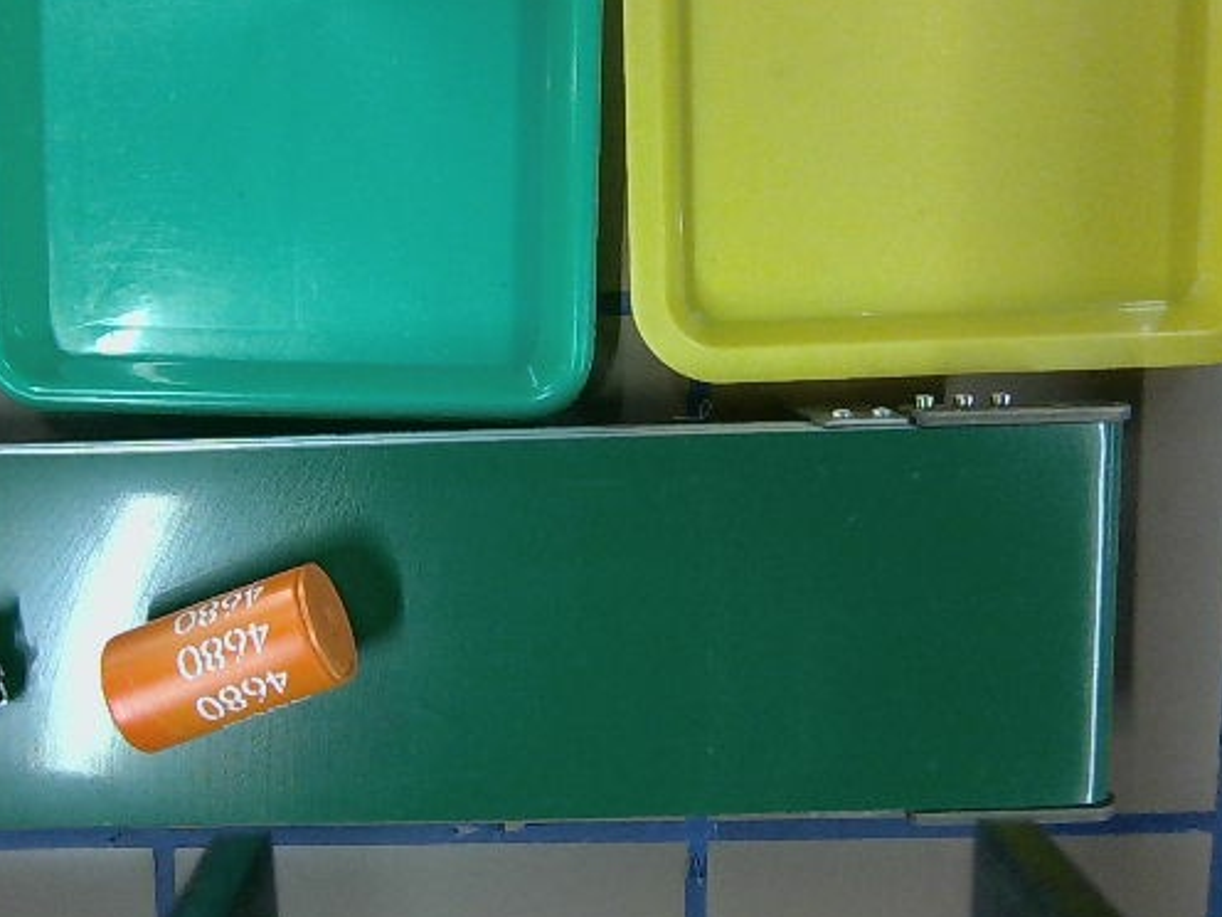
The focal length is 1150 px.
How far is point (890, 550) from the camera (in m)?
0.43
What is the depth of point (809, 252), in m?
0.48
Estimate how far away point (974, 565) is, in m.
0.43
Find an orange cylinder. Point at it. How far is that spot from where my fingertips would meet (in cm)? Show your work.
Where the fingertips would meet: at (616, 851), depth ≈ 16.0 cm
Orange cylinder: at (262, 647), depth ≈ 40.7 cm
Ahead = object depth - fingertip depth = 40.7 - 16.0 = 24.7 cm
Right of the fingertips ≈ -10.8 cm
Down from the fingertips ≈ 1.6 cm
Distance = √(ahead² + right² + down²) = √(24.7² + (-10.8)² + 1.6²) = 27.0 cm
